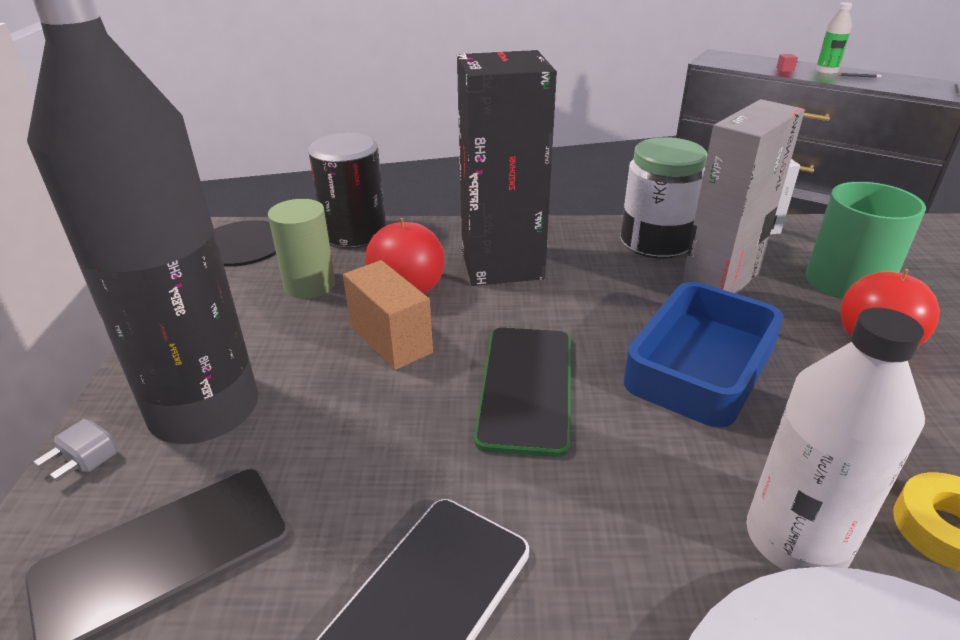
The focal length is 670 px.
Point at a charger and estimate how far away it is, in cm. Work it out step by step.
Pixel: (80, 449)
Opposite edges: (61, 433), (88, 472)
Size in the image = sqrt((88 - 61)^2 + (472 - 433)^2) = 47 px
True size: about 3.6 cm
Depth = focal length * true size / size in the image = 670 * 3.6 / 47 = 51.3 cm
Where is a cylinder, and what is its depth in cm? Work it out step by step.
Pixel: (302, 247)
Opposite edges: (293, 199), (310, 297)
Size in the image = sqrt((310 - 293)^2 + (297 - 199)^2) = 99 px
True size: about 9.7 cm
Depth = focal length * true size / size in the image = 670 * 9.7 / 99 = 65.6 cm
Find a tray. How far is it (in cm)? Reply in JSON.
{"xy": [703, 350], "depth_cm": 59.5}
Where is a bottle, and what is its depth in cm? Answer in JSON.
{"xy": [839, 446], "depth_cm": 35.4}
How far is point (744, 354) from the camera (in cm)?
59.0
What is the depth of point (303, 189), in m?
3.084
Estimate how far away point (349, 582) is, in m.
0.416
